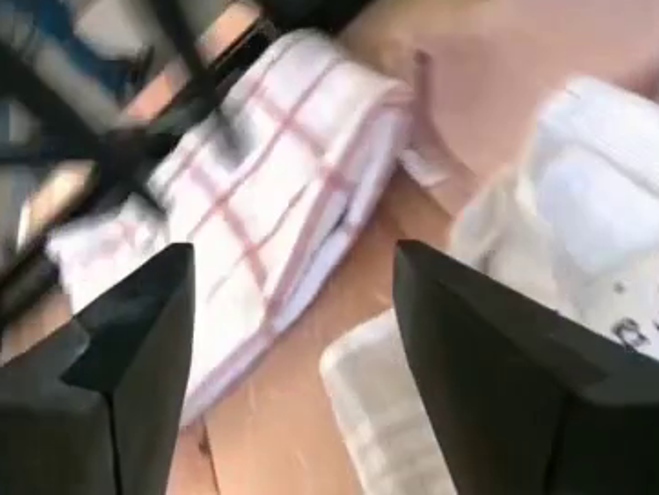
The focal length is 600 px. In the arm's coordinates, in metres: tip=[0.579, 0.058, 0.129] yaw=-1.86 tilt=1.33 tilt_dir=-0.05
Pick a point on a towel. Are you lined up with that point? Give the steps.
Towel: at (271, 225)
Where the gripper would land if lowered straight down: (576, 484)
Offset right in the image ~ -0.088 m
Offset up in the image ~ 0.146 m
Image right, in the arm's axes = (cos(yaw), sin(yaw)) = (cos(-1.86), sin(-1.86)) = (-0.285, -0.958)
Image up, in the arm's axes = (-sin(yaw), cos(yaw)) = (0.958, -0.285)
Move = offset right * image right + offset up * image up = -0.088 * (-0.285, -0.958) + 0.146 * (0.958, -0.285) = (0.165, 0.043) m
New position = tip + move = (0.579, 0.058) + (0.165, 0.043) = (0.744, 0.101) m
Length of the move = sqrt(0.165**2 + 0.043**2) = 0.171 m
Lined up (within 0.02 m)? 0.171 >= 0.02, so no
